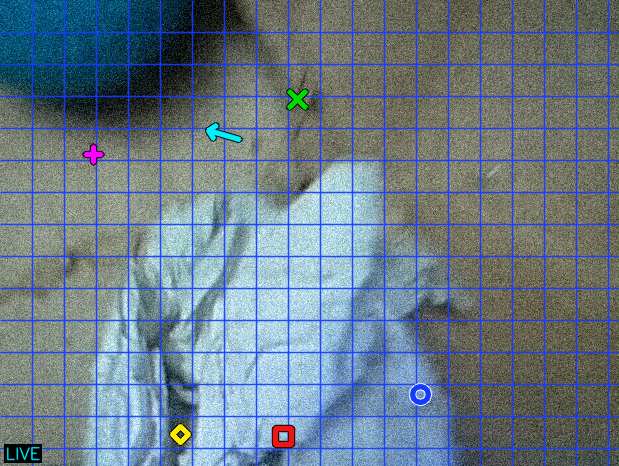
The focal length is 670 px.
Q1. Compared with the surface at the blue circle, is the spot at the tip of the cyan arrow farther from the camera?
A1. Yes.

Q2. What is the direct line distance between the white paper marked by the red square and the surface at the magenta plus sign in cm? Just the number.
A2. 6.1

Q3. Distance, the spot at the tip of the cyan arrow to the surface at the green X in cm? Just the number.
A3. 1.5

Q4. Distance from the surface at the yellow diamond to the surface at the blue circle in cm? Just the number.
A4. 2.7

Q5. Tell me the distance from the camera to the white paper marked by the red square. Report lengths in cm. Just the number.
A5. 6.6

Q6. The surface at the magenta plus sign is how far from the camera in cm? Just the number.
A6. 10.7

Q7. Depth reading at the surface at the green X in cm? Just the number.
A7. 10.7

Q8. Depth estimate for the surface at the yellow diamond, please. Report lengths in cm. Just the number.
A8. 7.0

